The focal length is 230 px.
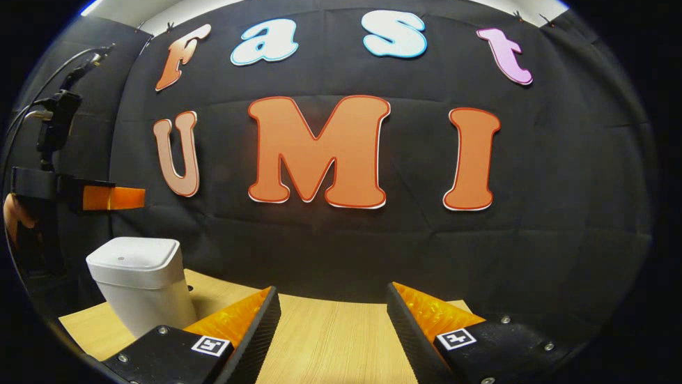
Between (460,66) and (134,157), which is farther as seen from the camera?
(134,157)

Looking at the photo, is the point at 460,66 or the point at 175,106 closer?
the point at 460,66

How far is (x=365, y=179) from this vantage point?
1.677ft

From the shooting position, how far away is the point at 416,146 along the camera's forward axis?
495mm

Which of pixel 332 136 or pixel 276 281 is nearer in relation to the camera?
pixel 332 136

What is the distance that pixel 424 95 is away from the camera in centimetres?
47.5

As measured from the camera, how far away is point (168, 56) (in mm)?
534

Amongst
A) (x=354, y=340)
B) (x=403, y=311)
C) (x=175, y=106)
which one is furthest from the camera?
(x=175, y=106)

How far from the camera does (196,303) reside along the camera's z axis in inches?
19.64

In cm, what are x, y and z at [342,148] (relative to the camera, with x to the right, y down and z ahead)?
(0.4, -11.4, 50.2)

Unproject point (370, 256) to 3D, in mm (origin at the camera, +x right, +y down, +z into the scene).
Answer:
(81, 191, 563)

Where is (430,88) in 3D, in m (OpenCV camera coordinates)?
(0.230, -0.290, 0.471)

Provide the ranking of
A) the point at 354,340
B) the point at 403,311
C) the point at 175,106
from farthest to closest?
the point at 175,106, the point at 354,340, the point at 403,311

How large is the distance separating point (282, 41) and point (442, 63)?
0.457 m

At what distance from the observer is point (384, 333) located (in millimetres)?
474

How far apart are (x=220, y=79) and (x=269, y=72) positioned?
0.587ft

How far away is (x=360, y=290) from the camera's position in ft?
1.969

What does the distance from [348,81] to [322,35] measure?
0.666 feet

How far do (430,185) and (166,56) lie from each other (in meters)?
1.115

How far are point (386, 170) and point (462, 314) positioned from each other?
0.441 metres

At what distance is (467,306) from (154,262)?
0.890m

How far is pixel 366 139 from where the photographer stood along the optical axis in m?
0.495

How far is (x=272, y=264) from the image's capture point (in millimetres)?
608
